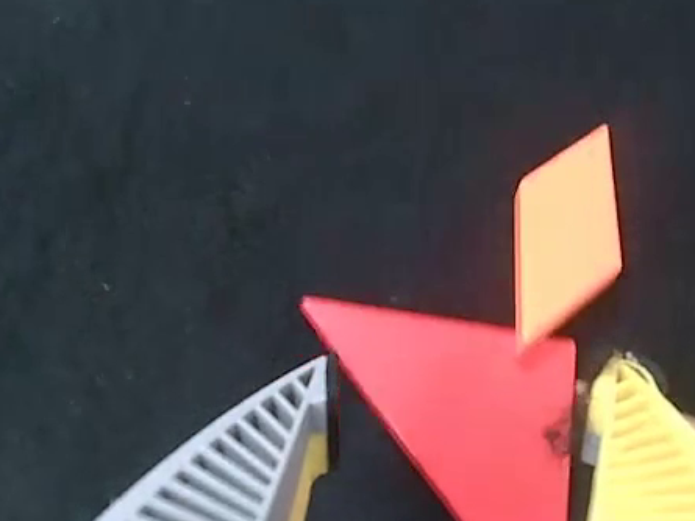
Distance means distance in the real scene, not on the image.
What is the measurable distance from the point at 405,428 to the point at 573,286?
0.055 meters

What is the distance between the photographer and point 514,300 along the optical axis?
18.6 centimetres

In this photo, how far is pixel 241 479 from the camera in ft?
0.322

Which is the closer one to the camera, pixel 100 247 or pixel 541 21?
pixel 100 247

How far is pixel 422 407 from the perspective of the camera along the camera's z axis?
171mm

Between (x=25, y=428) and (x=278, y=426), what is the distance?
0.094 m

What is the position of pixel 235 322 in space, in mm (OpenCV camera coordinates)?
(-29, 16, 183)

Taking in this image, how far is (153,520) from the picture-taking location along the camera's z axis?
9.1 centimetres

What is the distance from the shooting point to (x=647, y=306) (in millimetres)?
184

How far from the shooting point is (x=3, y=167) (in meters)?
0.204

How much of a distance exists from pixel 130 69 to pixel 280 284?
0.275 ft

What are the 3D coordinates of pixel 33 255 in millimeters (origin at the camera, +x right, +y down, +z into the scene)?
(-83, -1, 193)

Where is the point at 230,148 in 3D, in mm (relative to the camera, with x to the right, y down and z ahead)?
(-33, -32, 205)

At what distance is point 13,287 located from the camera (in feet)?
0.622

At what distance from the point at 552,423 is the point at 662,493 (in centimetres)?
7.6

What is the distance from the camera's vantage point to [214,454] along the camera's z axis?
0.102 m

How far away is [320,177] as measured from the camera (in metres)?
0.201

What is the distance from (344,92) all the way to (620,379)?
0.122 m

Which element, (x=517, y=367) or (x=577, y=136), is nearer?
(x=517, y=367)

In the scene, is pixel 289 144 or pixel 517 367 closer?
pixel 517 367

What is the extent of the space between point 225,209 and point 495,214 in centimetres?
7.5
